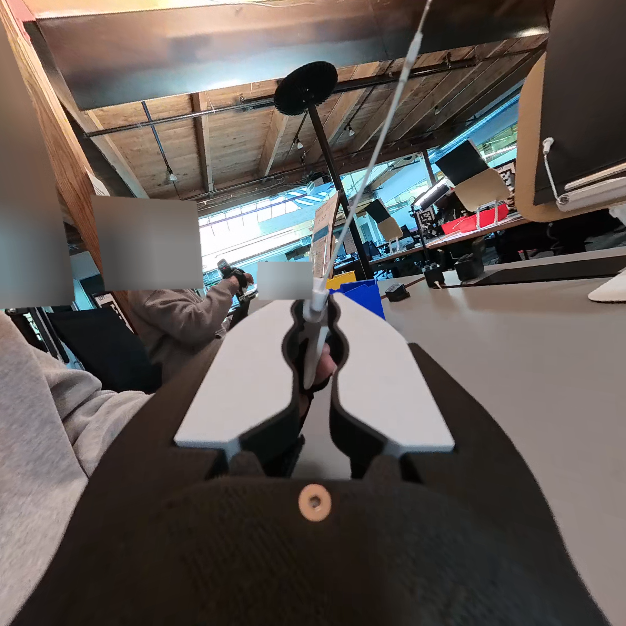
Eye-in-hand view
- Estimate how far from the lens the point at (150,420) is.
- approx. 2.7 in
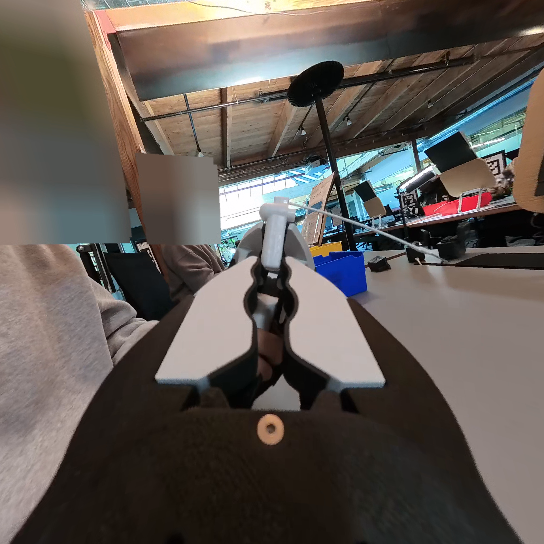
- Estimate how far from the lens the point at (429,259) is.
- approx. 27.9 in
